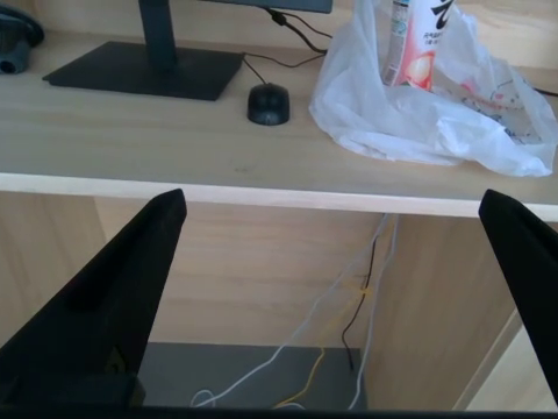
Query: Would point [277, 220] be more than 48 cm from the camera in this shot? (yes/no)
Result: yes
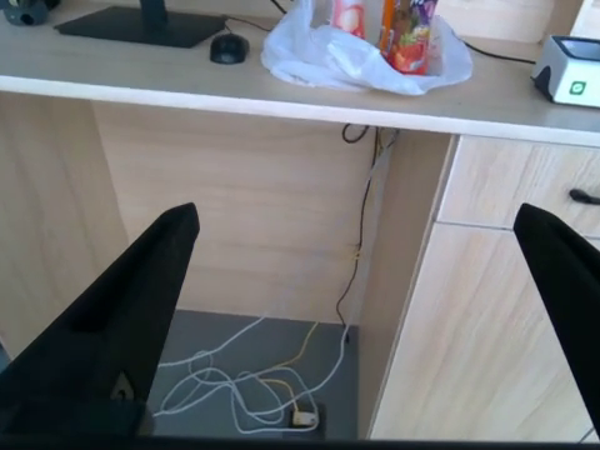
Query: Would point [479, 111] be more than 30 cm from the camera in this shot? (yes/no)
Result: yes
